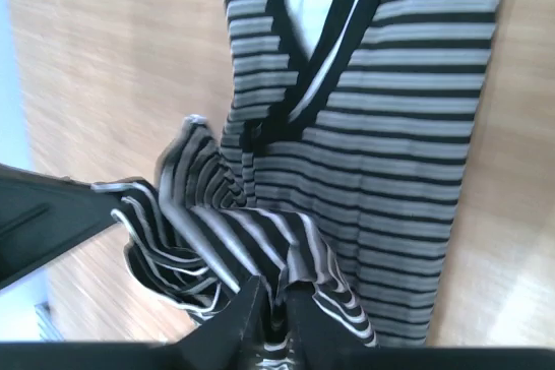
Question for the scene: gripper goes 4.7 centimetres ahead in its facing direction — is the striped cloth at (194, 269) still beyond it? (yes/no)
no
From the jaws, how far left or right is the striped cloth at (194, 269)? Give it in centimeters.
left: 4.0
